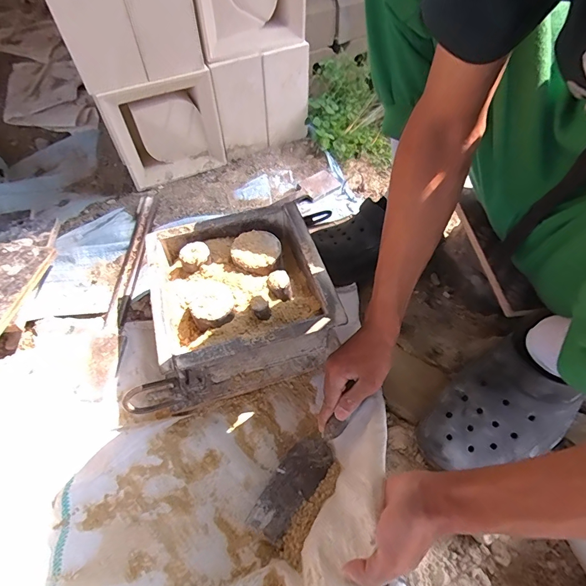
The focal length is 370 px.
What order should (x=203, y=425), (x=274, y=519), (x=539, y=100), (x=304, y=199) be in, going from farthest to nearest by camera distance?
(x=304, y=199) → (x=203, y=425) → (x=274, y=519) → (x=539, y=100)

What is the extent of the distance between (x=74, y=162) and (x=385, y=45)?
71.4 cm

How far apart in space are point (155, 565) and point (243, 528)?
10.4 cm

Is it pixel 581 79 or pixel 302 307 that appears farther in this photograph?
pixel 302 307

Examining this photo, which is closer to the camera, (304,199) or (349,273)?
(349,273)

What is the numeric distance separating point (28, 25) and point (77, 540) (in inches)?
63.26

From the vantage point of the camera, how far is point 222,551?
0.425 meters

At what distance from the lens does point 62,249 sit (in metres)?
0.659

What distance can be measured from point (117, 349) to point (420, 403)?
453mm

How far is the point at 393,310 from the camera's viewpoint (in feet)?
1.449

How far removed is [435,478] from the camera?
0.341m

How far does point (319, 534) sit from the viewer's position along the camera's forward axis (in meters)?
0.392

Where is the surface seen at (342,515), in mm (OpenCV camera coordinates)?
(53, 237, 391)

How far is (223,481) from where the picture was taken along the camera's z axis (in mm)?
470

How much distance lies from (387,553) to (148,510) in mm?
294

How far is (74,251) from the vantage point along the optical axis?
2.150 feet

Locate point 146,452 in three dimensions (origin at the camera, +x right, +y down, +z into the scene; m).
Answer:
(-0.192, 0.209, 0.481)

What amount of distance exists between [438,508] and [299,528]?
0.602 feet

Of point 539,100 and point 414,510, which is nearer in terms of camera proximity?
point 414,510

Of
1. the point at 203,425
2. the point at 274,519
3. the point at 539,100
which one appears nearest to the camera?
the point at 539,100

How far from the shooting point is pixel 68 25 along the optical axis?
56.7 cm

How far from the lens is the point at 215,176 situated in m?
0.805

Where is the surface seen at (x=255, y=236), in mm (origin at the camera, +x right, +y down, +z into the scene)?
(-56, -86, 552)
